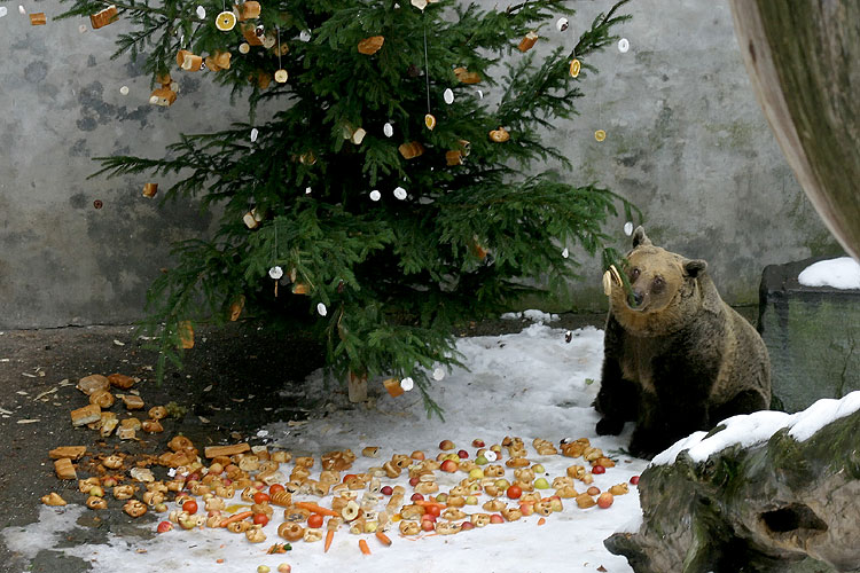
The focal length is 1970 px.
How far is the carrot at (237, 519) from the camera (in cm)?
800.8
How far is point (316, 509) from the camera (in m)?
8.180
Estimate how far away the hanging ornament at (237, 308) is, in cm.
896.9
